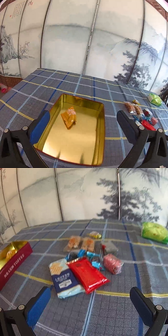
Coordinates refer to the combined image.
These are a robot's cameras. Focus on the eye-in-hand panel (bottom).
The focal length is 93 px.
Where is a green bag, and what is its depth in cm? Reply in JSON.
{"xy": [155, 233], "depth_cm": 31.3}
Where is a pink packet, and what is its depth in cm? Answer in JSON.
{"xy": [112, 264], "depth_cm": 21.9}
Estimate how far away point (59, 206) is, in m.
0.700
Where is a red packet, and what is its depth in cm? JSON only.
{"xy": [88, 275], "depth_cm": 21.4}
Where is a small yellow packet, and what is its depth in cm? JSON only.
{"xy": [95, 235], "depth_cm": 34.7}
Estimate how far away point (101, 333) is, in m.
0.129
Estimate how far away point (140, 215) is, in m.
0.615
